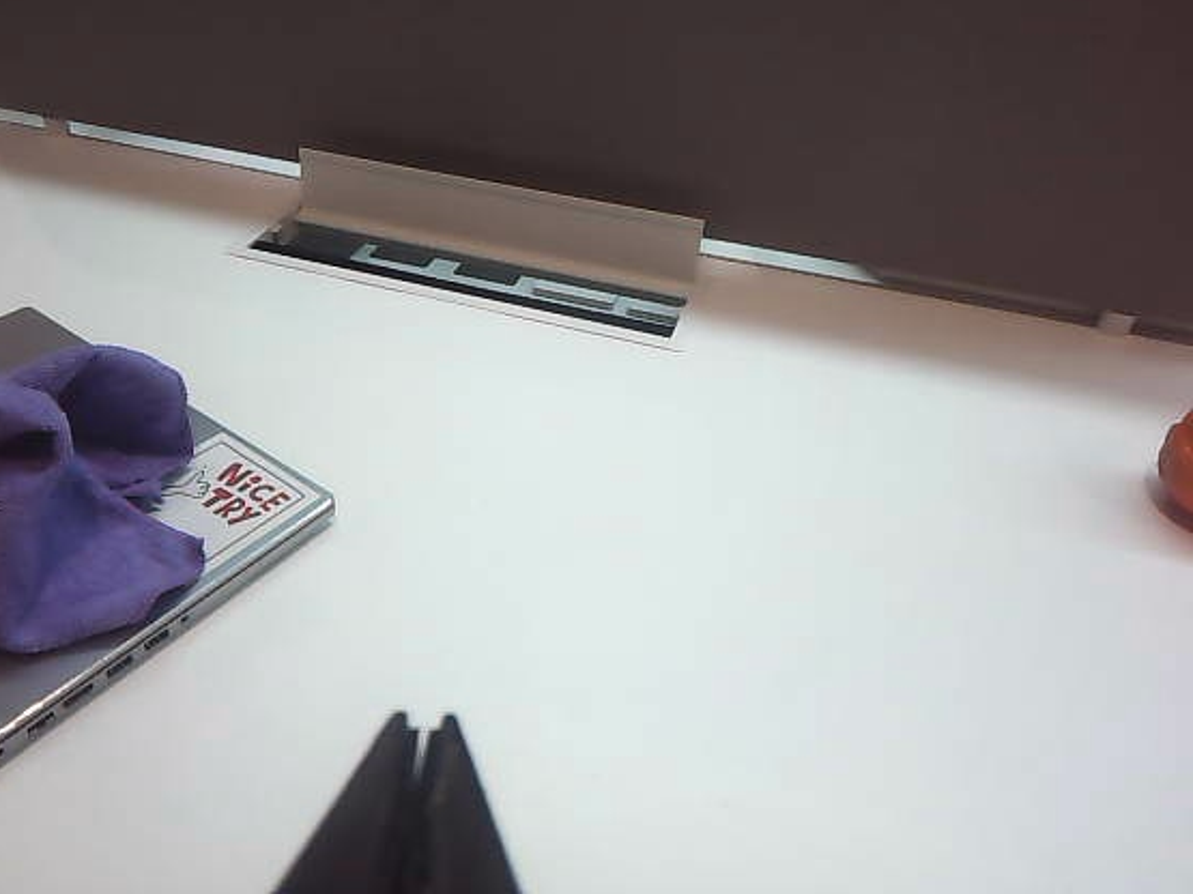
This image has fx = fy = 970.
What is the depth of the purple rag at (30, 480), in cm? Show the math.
Actual size ≈ 13.7 cm
Endpoints: (20, 369), (45, 647)
Size in the image = √((45 - 20)² + (647 - 369)²) = 279 px
Distance = focal length × actual size / size in the image = 970 × 13.7 / 279 = 47.6 cm
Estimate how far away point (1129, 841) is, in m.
0.426
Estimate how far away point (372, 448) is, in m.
0.627
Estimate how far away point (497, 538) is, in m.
0.565
